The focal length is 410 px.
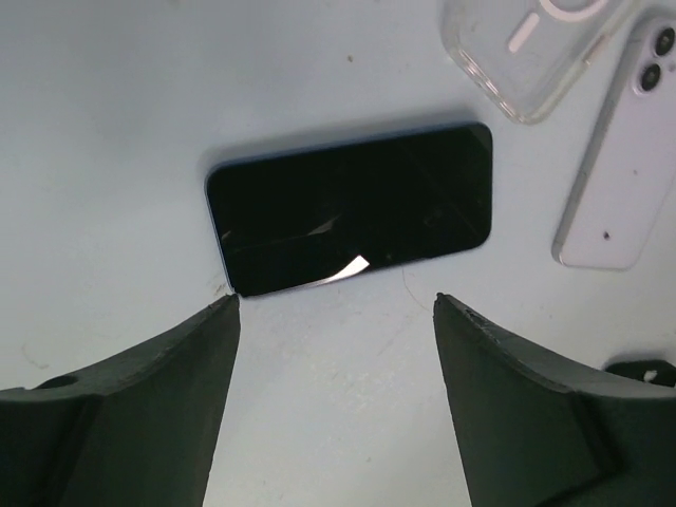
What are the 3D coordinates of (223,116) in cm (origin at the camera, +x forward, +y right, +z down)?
(18.4, -5.1, -6.1)

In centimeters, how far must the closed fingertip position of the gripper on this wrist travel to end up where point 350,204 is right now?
7.2

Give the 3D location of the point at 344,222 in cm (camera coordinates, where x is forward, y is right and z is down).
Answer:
(21.0, 0.4, -1.6)

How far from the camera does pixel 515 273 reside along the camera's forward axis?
26.2 centimetres

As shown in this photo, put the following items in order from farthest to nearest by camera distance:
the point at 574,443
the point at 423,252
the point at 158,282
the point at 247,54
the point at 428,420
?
the point at 428,420, the point at 423,252, the point at 158,282, the point at 247,54, the point at 574,443

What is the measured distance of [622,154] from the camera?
0.800ft

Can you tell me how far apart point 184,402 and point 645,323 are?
35.5 cm

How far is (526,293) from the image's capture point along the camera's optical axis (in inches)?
10.64

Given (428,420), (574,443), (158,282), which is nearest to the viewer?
(574,443)

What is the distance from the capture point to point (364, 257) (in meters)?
0.221

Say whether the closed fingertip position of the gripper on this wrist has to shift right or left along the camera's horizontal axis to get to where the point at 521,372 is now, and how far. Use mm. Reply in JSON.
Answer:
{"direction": "right", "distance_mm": 38}

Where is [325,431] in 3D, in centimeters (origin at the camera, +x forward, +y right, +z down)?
(26.6, -0.8, 11.6)

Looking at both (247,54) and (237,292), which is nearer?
(247,54)

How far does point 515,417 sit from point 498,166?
179mm

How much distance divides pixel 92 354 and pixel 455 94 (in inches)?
8.95

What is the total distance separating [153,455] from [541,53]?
9.60 inches

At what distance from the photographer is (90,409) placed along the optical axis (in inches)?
2.41

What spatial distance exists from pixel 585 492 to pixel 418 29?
0.194m

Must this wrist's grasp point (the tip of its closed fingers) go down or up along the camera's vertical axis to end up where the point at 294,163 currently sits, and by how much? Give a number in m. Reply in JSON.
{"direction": "up", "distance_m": 0.060}

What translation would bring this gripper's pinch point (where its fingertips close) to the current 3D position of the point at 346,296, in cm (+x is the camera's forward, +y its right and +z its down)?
(8.5, 0.7, 0.7)

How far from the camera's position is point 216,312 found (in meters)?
0.124

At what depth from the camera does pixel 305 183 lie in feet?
0.650

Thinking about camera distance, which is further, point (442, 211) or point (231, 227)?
point (442, 211)

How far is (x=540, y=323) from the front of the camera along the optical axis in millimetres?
285

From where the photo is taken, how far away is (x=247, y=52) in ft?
0.583

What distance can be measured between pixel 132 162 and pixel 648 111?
11.01 inches

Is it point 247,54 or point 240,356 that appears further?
point 240,356
